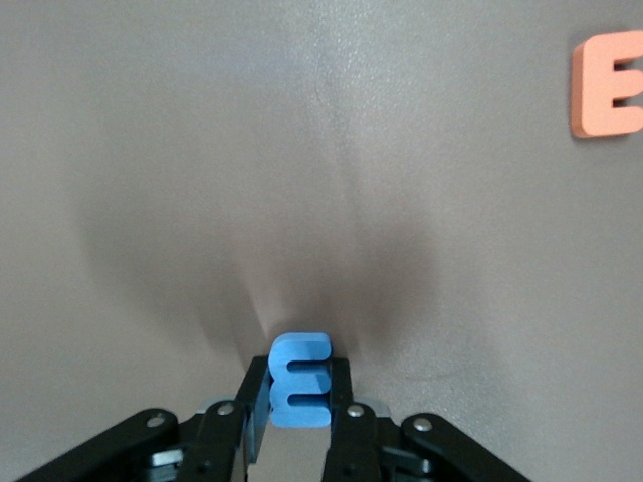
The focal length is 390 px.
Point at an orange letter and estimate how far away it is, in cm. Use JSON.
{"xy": [608, 82], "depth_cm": 12.7}
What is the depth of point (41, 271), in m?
0.160
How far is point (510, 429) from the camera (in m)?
0.157
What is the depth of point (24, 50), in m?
0.146
